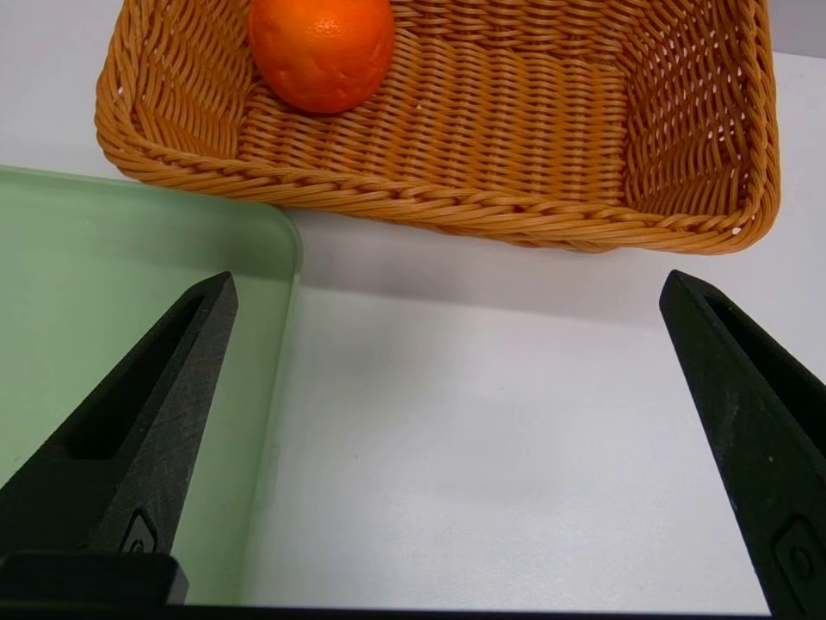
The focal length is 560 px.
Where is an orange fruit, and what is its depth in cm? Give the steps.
Pixel: (319, 40)
Opposite edges: (253, 56), (391, 56)
Span in the image = 391 - 253 = 138 px
Actual span ≈ 7.0 cm
Distance from the camera = focal length × actual span / span in the image = 560 × 7.0 / 138 = 28.4 cm
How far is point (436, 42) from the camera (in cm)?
34.1
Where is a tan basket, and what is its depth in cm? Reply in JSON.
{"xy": [564, 127], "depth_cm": 33.2}
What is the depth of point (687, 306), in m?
0.11
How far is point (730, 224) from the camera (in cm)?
23.6
